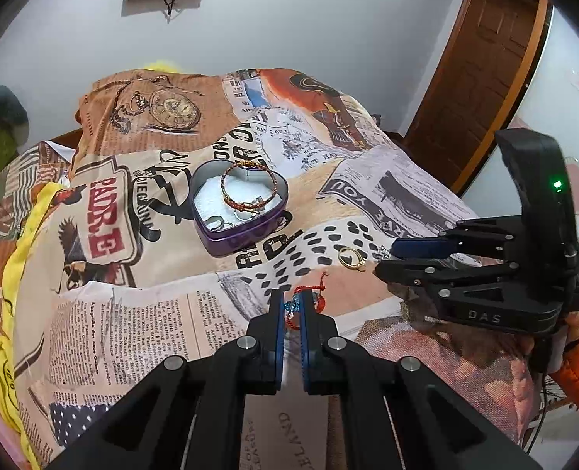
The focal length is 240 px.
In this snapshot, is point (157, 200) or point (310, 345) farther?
point (157, 200)

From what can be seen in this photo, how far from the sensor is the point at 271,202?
0.770 feet

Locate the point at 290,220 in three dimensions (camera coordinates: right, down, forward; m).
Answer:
(0.001, -0.014, 0.243)

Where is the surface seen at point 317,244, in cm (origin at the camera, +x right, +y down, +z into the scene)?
(2.3, 0.7, 19.3)

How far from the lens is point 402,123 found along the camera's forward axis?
192.1 cm

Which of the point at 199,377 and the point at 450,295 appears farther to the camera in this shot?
the point at 450,295

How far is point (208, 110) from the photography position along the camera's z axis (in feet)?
1.62

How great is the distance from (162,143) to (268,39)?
112.0 centimetres

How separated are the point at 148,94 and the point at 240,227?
0.44m

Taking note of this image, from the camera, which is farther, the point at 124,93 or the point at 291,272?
the point at 124,93

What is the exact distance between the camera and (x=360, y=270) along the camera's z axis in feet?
0.59

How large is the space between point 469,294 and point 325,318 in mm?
89

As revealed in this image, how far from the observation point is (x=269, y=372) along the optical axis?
0.07 m

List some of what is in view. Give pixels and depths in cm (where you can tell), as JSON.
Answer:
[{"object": "purple heart-shaped tin", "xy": [249, 241], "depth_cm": 22.3}, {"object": "red-gold bangle", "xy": [248, 187]}, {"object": "newspaper-print cloth", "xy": [138, 336], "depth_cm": 13.8}, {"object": "gold ring", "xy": [352, 258]}, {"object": "brown door", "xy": [481, 77]}]

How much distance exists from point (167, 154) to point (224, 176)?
21.8cm

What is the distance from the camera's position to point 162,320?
0.504 ft

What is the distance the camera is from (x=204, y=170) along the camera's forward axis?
9.36 inches

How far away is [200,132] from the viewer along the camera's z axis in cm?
45.0
